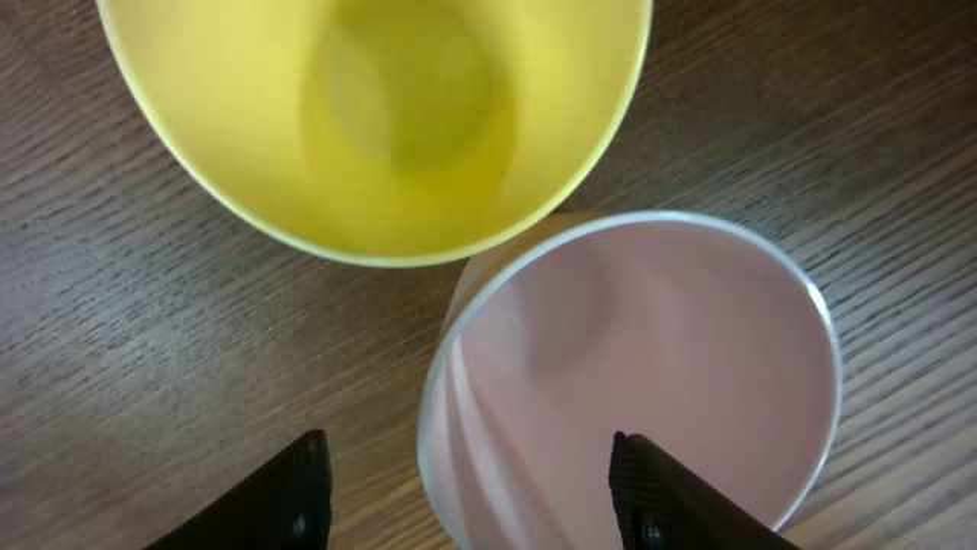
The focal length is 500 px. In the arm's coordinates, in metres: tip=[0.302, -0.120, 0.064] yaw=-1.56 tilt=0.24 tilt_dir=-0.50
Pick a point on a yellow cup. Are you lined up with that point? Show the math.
Yellow cup: at (391, 124)
Where the gripper would land: (458, 329)
Error right in the picture ≈ -0.019 m
Error up in the picture ≈ 0.065 m
Picture right, in the arm's axes = (cos(yaw), sin(yaw)) = (cos(-1.56), sin(-1.56)) = (0.011, -1.000)
Picture up, in the arm's axes = (-sin(yaw), cos(yaw)) = (1.000, 0.011)
Move = error right × picture right + error up × picture up = -0.019 × (0.011, -1.000) + 0.065 × (1.000, 0.011) = (0.065, 0.020) m
Target = tip + move = (0.302, -0.120) + (0.065, 0.020) = (0.367, -0.100) m
Length of the move = √(0.065² + 0.020²) = 0.068 m
Lined up (within 0.02 m)? 0.068 ≥ 0.02, so no
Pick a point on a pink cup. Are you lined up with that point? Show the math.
Pink cup: at (638, 323)
Where the gripper would land: (458, 329)
Error right in the picture ≈ 0.059 m
Error up in the picture ≈ 0.003 m
Picture right, in the arm's axes = (cos(yaw), sin(yaw)) = (cos(-1.56), sin(-1.56)) = (0.011, -1.000)
Picture up, in the arm's axes = (-sin(yaw), cos(yaw)) = (1.000, 0.011)
Move = error right × picture right + error up × picture up = 0.059 × (0.011, -1.000) + 0.003 × (1.000, 0.011) = (0.004, -0.059) m
Target = tip + move = (0.302, -0.120) + (0.004, -0.059) = (0.306, -0.179) m
Length of the move = √(0.004² + (-0.059)²) = 0.059 m
Lined up (within 0.02 m)? 0.059 ≥ 0.02, so no
